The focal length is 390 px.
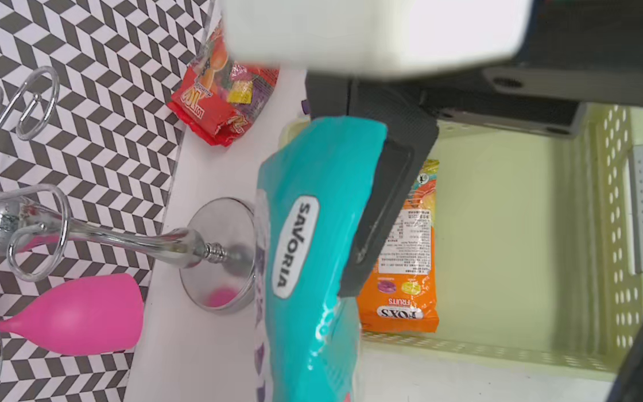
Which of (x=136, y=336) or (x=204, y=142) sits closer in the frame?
(x=136, y=336)

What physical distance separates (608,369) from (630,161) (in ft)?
0.461

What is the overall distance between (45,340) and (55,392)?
0.605ft

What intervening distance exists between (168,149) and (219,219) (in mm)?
180

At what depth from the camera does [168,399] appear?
0.506 meters

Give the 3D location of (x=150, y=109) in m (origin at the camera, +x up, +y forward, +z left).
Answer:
(0.129, 0.564, 0.262)

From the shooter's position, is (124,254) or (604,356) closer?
(604,356)

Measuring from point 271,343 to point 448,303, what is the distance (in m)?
0.325

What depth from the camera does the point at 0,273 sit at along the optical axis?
401mm

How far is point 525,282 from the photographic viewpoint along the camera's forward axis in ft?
1.208

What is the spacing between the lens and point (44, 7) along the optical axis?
0.426 metres

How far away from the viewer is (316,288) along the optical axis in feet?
0.327

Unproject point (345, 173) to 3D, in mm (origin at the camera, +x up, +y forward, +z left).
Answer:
(7, 108, -6)

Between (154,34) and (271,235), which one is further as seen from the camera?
(154,34)

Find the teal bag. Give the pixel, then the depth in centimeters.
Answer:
(310,237), 10.4 centimeters

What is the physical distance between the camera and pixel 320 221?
0.347 feet

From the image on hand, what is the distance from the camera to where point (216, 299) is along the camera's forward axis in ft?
1.569

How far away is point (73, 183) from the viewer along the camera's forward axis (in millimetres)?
470
